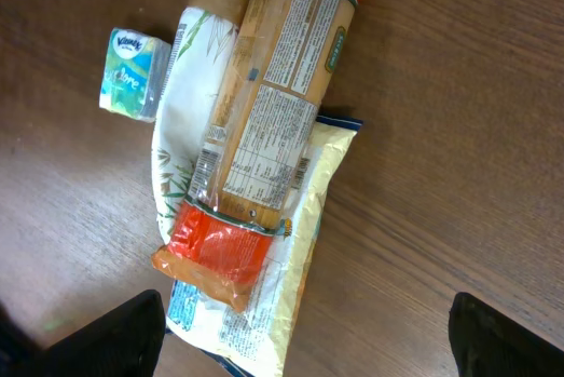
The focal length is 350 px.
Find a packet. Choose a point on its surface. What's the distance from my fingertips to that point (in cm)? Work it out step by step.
Where the fingertips would meet: pixel (304, 310), depth ≈ 9.5 cm
Packet: pixel (137, 52), depth ≈ 31.1 cm
Ahead = object depth − fingertip depth = 31.1 − 9.5 = 21.6 cm
Right of the fingertips ≈ -15.0 cm
Down from the fingertips ≈ -15.0 cm
Total distance = √(ahead² + right² + down²) = √(21.6² + (-15.0)² + (-15.0)²) = 30.3 cm
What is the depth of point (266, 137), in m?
0.249
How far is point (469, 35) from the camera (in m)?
0.256
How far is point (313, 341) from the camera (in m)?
0.302
